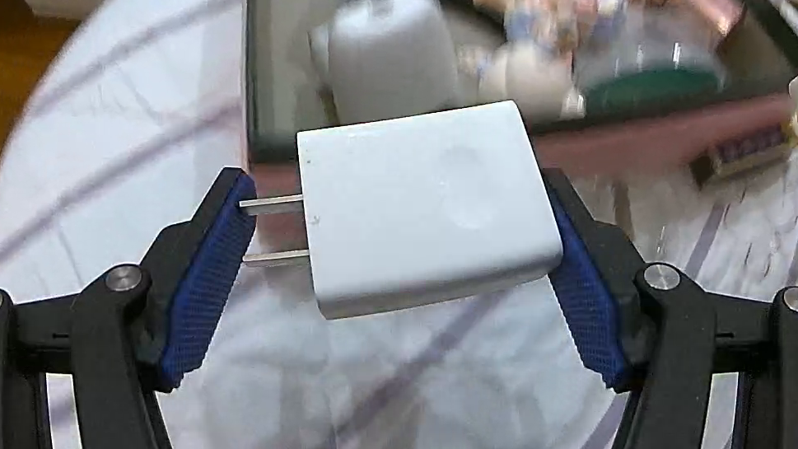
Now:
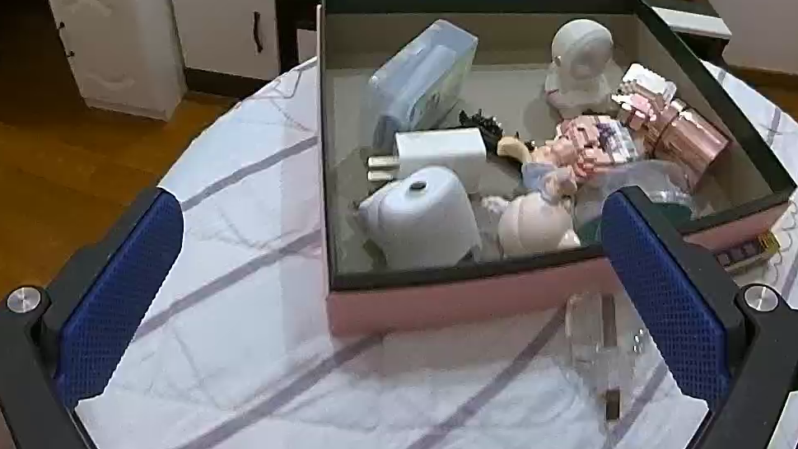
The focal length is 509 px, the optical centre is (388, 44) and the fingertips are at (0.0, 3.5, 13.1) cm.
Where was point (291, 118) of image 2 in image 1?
out of view
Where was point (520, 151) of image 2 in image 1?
out of view
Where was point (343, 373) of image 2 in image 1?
[275, 292]
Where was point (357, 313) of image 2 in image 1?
[289, 198]
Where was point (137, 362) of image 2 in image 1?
[7, 266]
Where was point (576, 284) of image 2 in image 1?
[582, 164]
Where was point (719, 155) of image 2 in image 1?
[732, 22]
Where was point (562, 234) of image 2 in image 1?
[564, 95]
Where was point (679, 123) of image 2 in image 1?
out of view
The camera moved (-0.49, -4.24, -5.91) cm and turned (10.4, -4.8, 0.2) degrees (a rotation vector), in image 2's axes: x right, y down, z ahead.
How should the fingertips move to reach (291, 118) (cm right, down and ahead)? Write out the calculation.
Same point in image 1: out of view, so can't triangulate
Depth by eye ≈ 34.5 cm
Right of the camera = (x - centre x) · depth / focal length = (291 - 388) · 34.5 / 509 = -6.6 cm
Down from the camera = (y - centre y) · depth / focal length = (118 - 44) · 34.5 / 509 = 5.0 cm
Offset = (right, down, depth) - fingertips = (-6.6, 5.0, 34.5) - (0.0, 3.5, 13.1) = (-6.6, 1.5, 21.4) cm
Is that point where the fingertips would close? no
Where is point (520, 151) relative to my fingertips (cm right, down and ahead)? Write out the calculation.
Same point in image 1: out of view, so can't triangulate
Depth by eye ≈ 28.6 cm
Right of the camera ≈ 7.8 cm
Down from the camera ≈ 6.2 cm
Offset = (right, down, depth) - fingertips = (7.8, 6.2, 28.6) - (0.0, 3.5, 13.1) = (7.8, 2.7, 15.5) cm
Is that point where the fingertips would close? no
